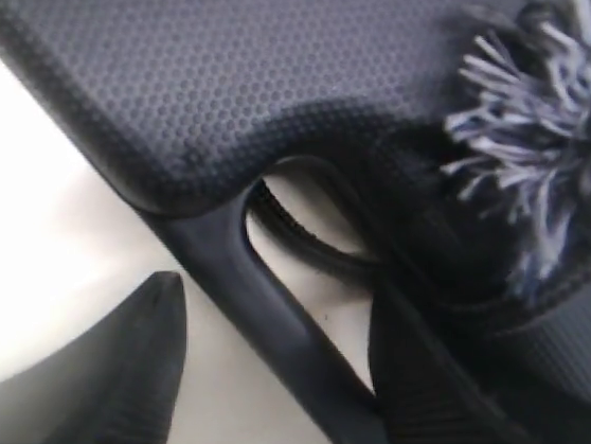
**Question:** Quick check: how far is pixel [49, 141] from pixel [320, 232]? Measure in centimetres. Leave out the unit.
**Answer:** 7.4

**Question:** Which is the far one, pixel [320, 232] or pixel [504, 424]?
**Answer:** pixel [320, 232]

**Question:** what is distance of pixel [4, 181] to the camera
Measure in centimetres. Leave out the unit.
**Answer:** 12.9

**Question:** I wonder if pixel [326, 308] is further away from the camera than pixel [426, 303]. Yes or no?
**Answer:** Yes.

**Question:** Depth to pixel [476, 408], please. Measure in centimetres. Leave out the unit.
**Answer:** 6.8

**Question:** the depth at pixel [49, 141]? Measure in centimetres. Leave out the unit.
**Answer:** 13.1

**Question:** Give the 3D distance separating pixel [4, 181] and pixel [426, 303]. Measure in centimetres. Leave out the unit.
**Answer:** 10.5

